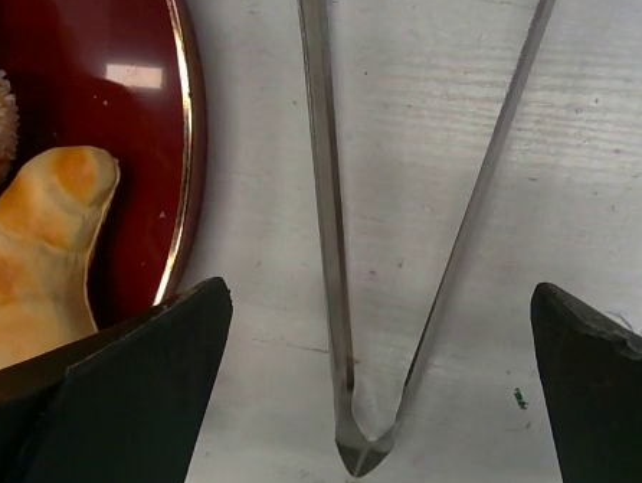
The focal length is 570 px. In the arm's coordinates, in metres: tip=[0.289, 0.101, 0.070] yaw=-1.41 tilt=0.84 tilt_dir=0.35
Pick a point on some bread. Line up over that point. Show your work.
Bread: pixel (16, 307)
Spot straight below the gripper: (416, 268)
Offset right in the image ≈ -0.127 m
Offset up in the image ≈ -0.012 m
Image right, in the arm's axes = (cos(yaw), sin(yaw)) = (cos(-1.41), sin(-1.41)) = (0.160, -0.987)
Image up, in the arm's axes = (-sin(yaw), cos(yaw)) = (0.987, 0.160)
Move = offset right × image right + offset up × image up = -0.127 × (0.160, -0.987) + (-0.012) × (0.987, 0.160) = (-0.032, 0.123) m
Goal = tip + move = (0.289, 0.101) + (-0.032, 0.123) = (0.257, 0.224) m
Length of the move = √((-0.032)² + 0.123²) = 0.127 m
Lined up to begin with (within 0.02 m)? 0.127 ≥ 0.02, so no
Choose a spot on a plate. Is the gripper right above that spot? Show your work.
Plate: pixel (74, 7)
Spot straight below the gripper: (416, 268)
Offset right in the image ≈ -0.134 m
Offset up in the image ≈ 0.097 m
Image right, in the arm's axes = (cos(yaw), sin(yaw)) = (cos(-1.41), sin(-1.41)) = (0.160, -0.987)
Image up, in the arm's axes = (-sin(yaw), cos(yaw)) = (0.987, 0.160)
Move = offset right × image right + offset up × image up = -0.134 × (0.160, -0.987) + 0.097 × (0.987, 0.160) = (0.074, 0.148) m
Goal = tip + move = (0.289, 0.101) + (0.074, 0.148) = (0.363, 0.249) m
Length of the move = √(0.074² + 0.148²) = 0.165 m
Lined up (within 0.02 m)? 0.165 ≥ 0.02, so no
